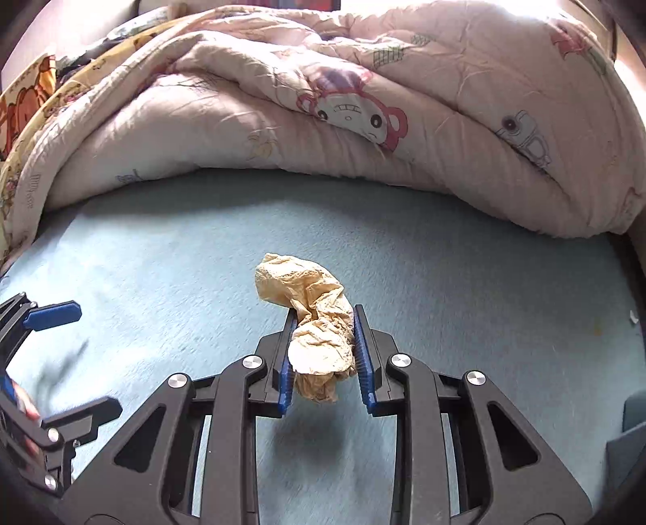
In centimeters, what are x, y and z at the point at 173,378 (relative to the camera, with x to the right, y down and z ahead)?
(-4.9, 4.0, 6.3)

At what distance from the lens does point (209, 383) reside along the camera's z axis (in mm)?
71

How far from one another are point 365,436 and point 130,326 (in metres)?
0.178

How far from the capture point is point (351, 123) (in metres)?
0.200

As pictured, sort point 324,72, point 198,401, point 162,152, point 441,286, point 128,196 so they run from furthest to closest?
point 128,196 > point 162,152 > point 324,72 > point 441,286 > point 198,401

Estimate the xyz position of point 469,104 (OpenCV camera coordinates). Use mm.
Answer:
(116, -121, 147)

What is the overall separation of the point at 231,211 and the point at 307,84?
14.4 cm

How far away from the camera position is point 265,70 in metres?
0.194

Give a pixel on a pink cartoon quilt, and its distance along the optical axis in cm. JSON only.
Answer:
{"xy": [323, 120], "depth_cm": 21.3}

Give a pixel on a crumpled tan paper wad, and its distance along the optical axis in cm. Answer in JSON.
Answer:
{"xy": [311, 315], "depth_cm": 10.7}

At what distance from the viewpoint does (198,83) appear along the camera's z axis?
19.9 cm

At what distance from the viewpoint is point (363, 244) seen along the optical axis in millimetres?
196

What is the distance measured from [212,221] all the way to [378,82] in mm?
196

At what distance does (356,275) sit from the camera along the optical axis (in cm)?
17.6

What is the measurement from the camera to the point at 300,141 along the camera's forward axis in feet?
0.726

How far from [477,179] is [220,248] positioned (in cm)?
22.7

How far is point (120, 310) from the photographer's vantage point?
0.150 meters

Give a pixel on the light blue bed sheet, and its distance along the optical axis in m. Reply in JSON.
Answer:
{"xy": [162, 262], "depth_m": 0.184}

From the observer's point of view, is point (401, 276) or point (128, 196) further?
point (128, 196)

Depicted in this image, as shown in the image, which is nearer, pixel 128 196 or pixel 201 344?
pixel 201 344
